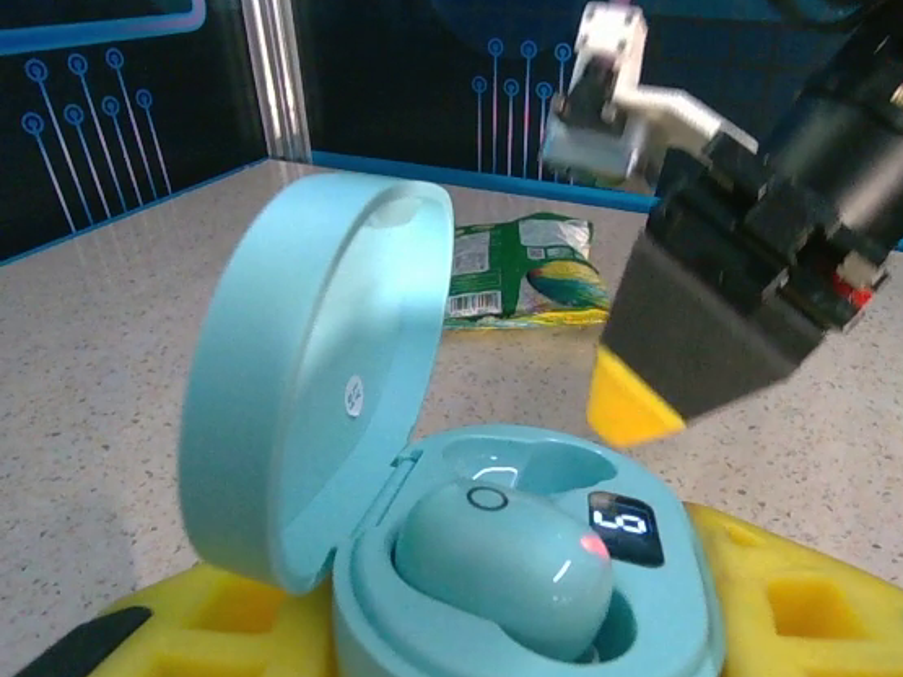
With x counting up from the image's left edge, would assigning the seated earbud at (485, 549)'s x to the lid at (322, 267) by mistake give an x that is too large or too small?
too large

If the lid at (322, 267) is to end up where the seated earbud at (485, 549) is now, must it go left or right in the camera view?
right

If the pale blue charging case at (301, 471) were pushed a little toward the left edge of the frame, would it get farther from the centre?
yes

